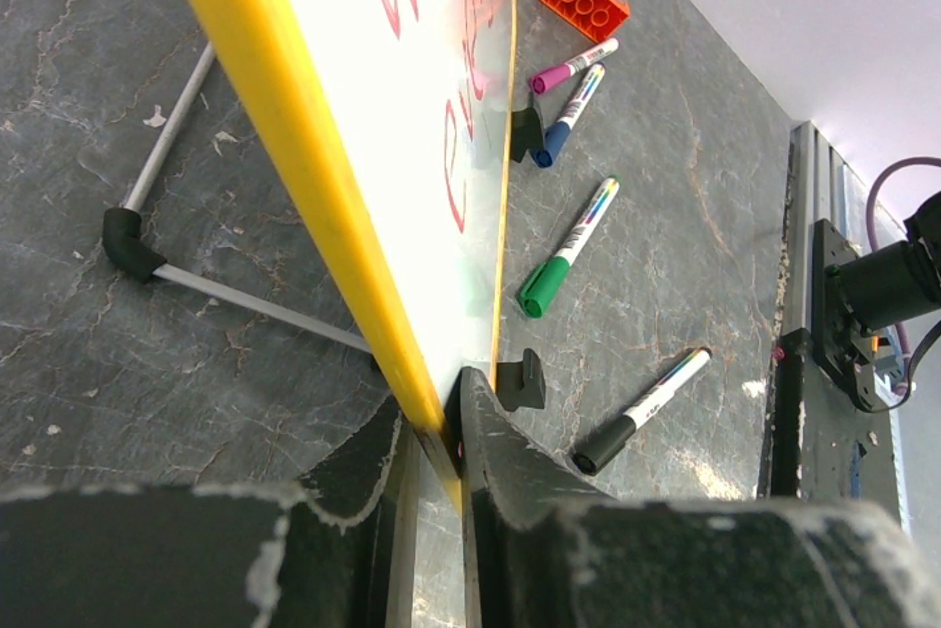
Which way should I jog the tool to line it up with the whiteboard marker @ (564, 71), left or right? right
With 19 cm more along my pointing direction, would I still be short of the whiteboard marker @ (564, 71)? yes
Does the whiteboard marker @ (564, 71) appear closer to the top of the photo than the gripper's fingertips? yes
